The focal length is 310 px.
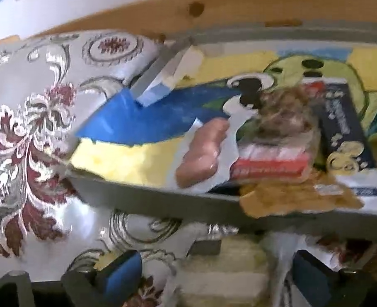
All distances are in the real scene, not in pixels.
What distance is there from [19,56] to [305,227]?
0.354 meters

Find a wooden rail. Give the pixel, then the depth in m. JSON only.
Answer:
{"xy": [296, 0], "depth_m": 0.325}

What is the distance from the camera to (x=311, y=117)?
0.207 metres

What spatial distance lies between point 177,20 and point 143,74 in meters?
0.118

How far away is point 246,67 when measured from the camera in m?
0.341

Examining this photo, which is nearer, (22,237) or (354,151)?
(354,151)

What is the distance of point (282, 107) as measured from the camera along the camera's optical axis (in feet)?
0.707

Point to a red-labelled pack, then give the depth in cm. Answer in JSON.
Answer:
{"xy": [270, 160], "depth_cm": 17.8}

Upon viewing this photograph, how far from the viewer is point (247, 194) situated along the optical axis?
15.7 centimetres

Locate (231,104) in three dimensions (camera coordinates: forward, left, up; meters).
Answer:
(0.292, -0.040, 0.048)

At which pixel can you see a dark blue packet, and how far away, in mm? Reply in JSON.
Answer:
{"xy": [342, 127], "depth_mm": 211}

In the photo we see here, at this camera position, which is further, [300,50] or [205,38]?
[205,38]

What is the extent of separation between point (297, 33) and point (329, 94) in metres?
0.119

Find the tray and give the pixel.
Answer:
[296,219]

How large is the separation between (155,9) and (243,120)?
242 mm

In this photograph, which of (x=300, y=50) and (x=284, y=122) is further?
(x=300, y=50)

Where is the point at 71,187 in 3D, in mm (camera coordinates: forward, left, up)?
(250, 100, -27)

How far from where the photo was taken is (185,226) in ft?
0.664

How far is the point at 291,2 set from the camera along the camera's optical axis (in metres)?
0.327

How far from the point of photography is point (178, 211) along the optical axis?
0.196 m

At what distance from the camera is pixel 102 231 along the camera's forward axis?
23.4cm
